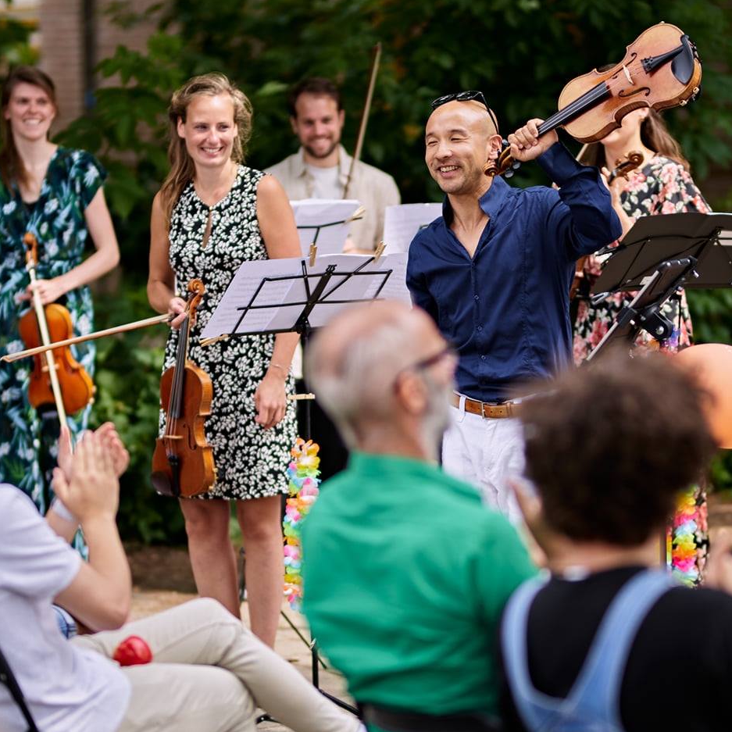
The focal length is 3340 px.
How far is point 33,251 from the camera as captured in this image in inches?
540

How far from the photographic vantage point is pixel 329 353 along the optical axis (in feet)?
18.1

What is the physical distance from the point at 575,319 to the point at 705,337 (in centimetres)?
724

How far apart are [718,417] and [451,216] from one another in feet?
5.28

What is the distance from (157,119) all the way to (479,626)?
1270cm

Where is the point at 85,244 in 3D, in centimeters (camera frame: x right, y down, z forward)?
(-122, -53, 1449)

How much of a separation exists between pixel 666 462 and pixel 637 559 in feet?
0.50

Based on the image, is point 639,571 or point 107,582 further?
point 107,582

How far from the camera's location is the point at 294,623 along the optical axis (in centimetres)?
1486

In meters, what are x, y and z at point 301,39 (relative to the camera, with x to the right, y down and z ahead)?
(-0.39, -1.97, 20.19)

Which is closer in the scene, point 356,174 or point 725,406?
point 725,406

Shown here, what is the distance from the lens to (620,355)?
16.7ft

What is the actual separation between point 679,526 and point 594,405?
7.50 meters

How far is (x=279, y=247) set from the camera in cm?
1112

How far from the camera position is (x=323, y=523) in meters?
5.61

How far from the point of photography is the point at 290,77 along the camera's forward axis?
19.8m

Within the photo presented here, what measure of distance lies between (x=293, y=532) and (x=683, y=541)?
4.83 ft

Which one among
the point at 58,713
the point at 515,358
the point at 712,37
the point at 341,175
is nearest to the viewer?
the point at 58,713

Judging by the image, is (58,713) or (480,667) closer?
(480,667)

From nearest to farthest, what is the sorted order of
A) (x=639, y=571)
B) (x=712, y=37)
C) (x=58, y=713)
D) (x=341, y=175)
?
1. (x=639, y=571)
2. (x=58, y=713)
3. (x=341, y=175)
4. (x=712, y=37)

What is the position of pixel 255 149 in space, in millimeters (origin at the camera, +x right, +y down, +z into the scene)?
(-629, -1227, 18946)

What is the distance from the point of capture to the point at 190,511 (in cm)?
1136

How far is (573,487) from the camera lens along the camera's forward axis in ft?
15.7
